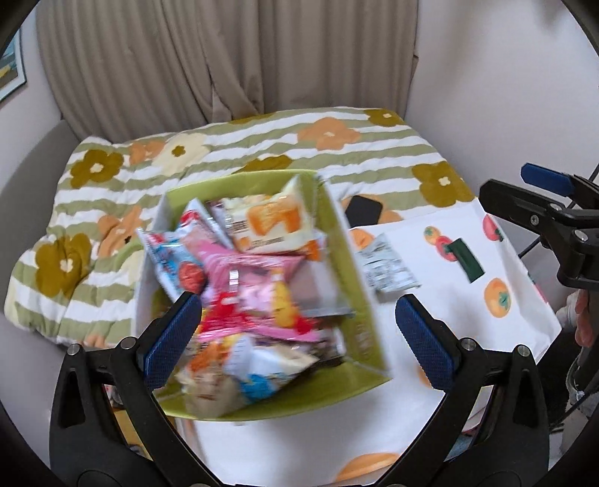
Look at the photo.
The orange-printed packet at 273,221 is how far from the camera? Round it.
27cm
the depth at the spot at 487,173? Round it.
76cm
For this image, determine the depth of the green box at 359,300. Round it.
24cm
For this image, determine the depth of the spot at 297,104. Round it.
118cm
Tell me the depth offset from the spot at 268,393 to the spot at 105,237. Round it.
45cm
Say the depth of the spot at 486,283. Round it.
35cm
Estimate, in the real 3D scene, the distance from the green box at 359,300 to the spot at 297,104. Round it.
124cm
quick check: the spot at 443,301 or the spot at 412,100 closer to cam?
the spot at 443,301
